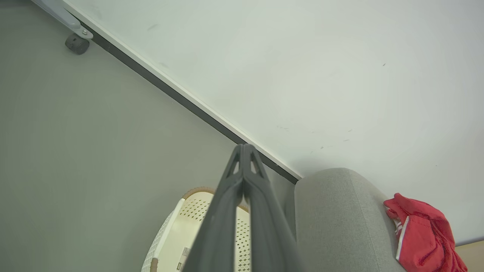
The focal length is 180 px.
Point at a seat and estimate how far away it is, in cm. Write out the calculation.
Position in the image: (337, 223)
Edge pixels: (295, 220), (390, 220)
Span in the image = 390 − 295 = 95 px
Real span ≈ 28.6 cm
Depth = focal length × real span ÷ span in the image = 180 × 28.6 ÷ 95 = 54.2 cm
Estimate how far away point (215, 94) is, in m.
0.68
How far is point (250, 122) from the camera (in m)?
0.74
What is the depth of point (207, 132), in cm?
75.4
